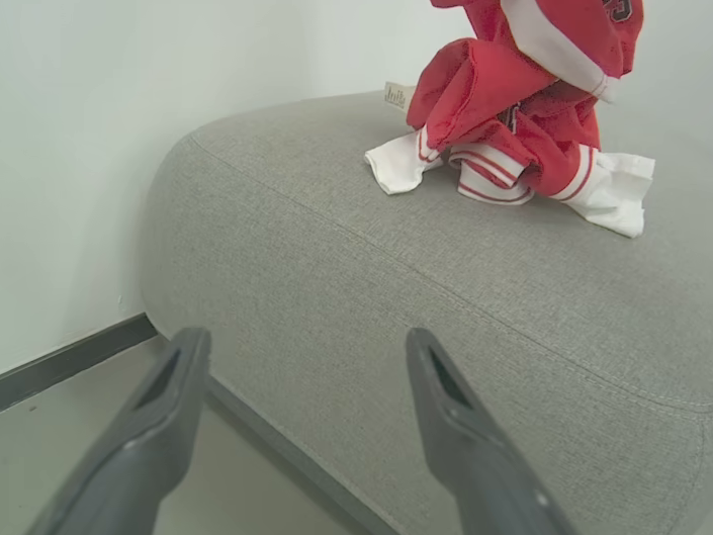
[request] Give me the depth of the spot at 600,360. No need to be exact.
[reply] 0.35 m.
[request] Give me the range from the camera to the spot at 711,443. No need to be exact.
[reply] 0.33 m.
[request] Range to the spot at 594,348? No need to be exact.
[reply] 0.35 m.
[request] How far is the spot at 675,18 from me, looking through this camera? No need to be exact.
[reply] 1.29 m.
